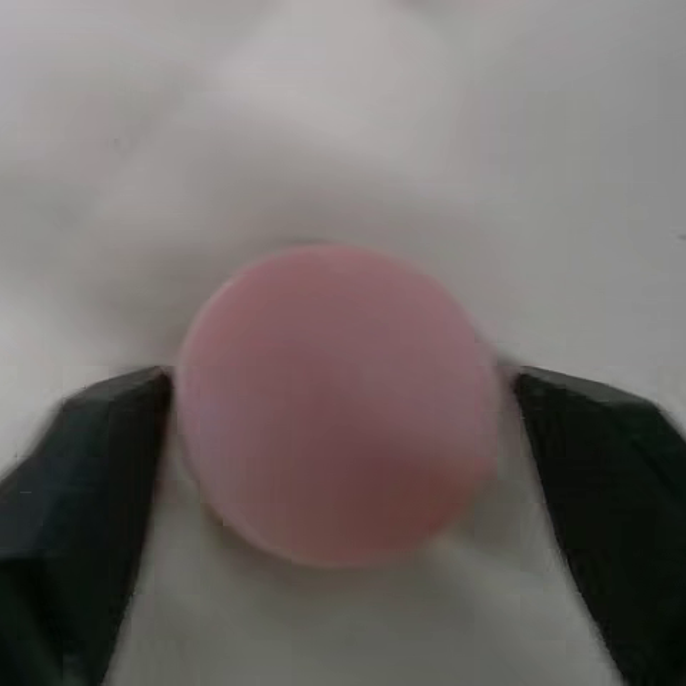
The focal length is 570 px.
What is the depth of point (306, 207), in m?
0.116
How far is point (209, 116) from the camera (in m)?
0.123
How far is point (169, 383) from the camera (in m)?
0.097
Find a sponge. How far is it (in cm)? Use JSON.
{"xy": [335, 402], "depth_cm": 8.3}
